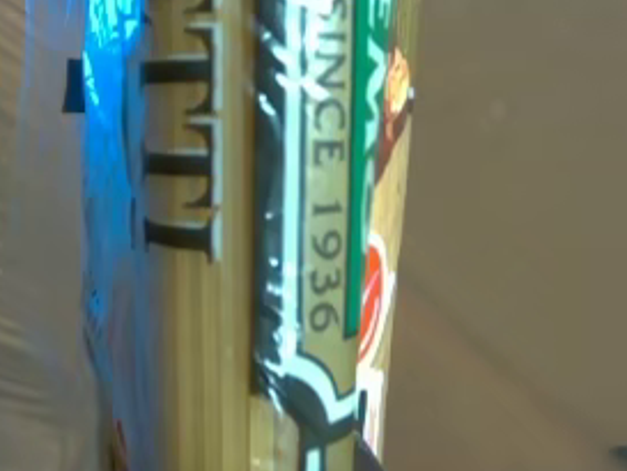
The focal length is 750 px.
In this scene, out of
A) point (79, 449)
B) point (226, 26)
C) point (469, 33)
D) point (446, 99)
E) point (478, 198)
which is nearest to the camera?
point (226, 26)

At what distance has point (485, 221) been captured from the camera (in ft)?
1.536

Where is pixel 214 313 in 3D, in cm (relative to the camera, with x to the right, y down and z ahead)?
(-0.8, 0.6, 6.1)

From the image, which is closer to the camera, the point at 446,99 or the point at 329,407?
the point at 329,407

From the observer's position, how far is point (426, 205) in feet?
1.508

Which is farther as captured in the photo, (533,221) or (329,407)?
(533,221)

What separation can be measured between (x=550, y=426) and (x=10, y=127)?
1.571 feet

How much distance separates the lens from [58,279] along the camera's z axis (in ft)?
0.849

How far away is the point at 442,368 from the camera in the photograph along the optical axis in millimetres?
479

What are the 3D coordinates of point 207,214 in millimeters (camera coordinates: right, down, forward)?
(-9, -2, 60)

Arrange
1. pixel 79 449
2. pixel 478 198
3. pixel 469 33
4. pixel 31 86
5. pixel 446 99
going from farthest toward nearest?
1. pixel 478 198
2. pixel 446 99
3. pixel 469 33
4. pixel 31 86
5. pixel 79 449

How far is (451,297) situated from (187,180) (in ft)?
1.562

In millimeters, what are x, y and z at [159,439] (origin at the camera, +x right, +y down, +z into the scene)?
(-13, 18, 64)

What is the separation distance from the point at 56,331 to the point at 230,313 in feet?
0.685

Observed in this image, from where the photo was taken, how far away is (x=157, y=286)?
0.203 feet

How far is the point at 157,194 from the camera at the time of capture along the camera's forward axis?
0.200ft

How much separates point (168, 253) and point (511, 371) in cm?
54.1

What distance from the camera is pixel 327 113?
0.198ft

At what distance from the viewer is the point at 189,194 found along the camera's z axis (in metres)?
0.060

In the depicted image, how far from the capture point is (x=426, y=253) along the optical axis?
497 millimetres

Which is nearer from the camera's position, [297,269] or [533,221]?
[297,269]
